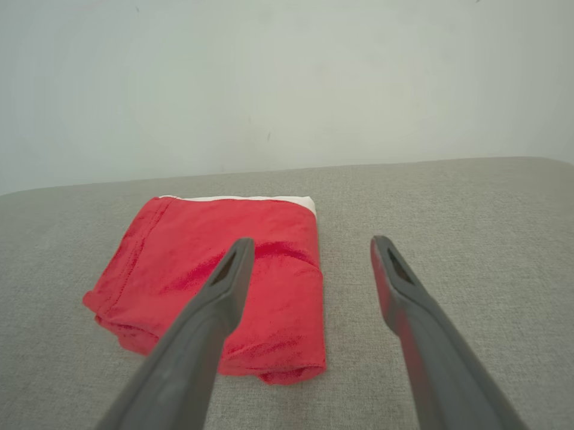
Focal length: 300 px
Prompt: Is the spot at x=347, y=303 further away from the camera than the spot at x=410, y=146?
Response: No.

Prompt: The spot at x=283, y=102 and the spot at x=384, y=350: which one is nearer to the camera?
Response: spot at x=384, y=350

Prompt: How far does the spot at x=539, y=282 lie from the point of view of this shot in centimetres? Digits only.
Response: 20.5

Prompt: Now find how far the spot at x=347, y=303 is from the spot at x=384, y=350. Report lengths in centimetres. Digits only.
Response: 4.6

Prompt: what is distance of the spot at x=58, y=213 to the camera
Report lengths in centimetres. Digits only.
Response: 43.4

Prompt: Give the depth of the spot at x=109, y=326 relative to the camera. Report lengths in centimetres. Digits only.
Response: 19.6

